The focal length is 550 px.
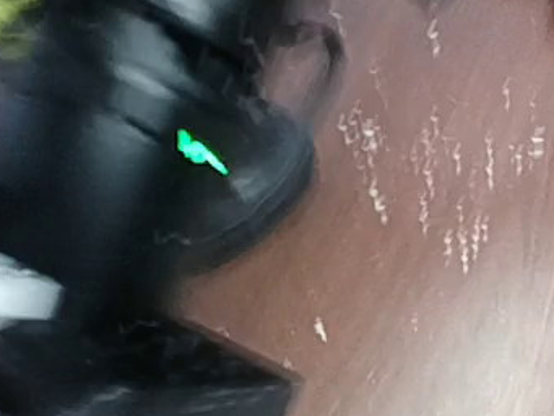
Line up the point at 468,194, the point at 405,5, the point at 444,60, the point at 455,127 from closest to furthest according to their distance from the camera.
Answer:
the point at 468,194 < the point at 455,127 < the point at 444,60 < the point at 405,5

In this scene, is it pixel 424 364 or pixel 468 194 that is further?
pixel 468 194

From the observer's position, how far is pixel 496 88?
1.132 feet

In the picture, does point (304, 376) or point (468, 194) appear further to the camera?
point (468, 194)

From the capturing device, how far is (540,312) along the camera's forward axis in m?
0.271

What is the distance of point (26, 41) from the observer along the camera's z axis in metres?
0.092

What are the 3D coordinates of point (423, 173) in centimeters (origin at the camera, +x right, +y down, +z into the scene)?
(8.5, -2.0, 31.0)

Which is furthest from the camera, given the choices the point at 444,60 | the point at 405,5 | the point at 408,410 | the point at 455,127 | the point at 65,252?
the point at 405,5

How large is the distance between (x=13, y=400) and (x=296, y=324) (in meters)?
0.201

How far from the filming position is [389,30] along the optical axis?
366 millimetres

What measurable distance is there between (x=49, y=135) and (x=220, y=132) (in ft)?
0.104

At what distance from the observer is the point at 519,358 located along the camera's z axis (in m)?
0.259

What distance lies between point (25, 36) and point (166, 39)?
0.092 feet

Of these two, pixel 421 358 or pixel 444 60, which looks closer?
pixel 421 358

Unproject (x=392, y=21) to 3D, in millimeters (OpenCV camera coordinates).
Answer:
(82, -133, 371)

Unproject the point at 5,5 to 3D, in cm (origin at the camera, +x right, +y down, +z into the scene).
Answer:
(-4.9, -3.7, 8.6)

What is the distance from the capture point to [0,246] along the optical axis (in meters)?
0.086

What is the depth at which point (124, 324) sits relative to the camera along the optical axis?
0.310 feet

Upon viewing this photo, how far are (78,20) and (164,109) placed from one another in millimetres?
23

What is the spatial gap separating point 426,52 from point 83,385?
341mm

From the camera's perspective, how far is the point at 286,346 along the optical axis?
259 millimetres

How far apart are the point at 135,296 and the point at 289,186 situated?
0.576ft

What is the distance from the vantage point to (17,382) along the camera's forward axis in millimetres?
70
